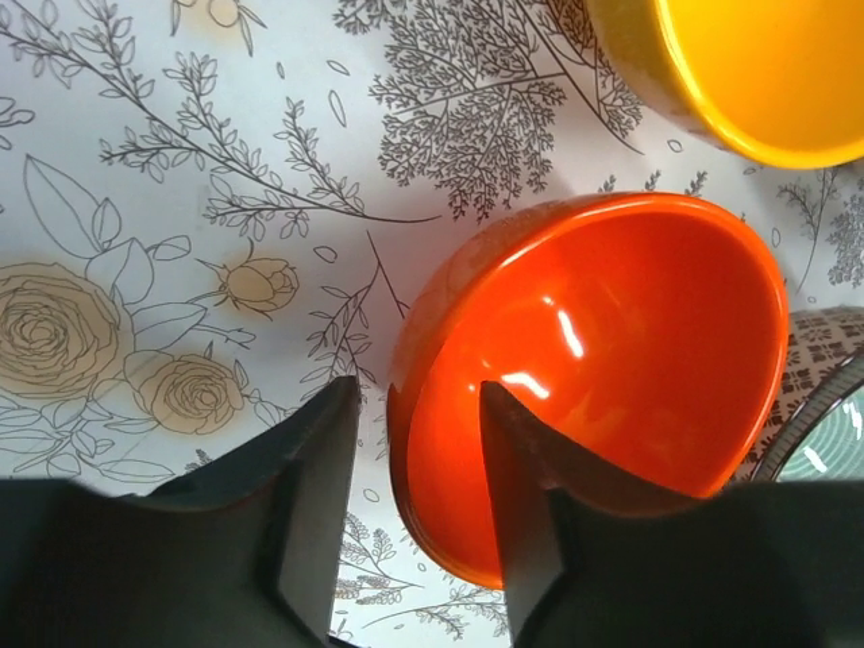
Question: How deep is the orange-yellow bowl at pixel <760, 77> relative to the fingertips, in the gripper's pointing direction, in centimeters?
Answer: About 4.8 centimeters, forward only.

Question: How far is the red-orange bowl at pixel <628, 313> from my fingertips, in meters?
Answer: I estimate 0.069 meters.

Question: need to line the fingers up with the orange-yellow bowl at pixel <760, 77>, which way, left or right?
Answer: Pretty sure it's right.

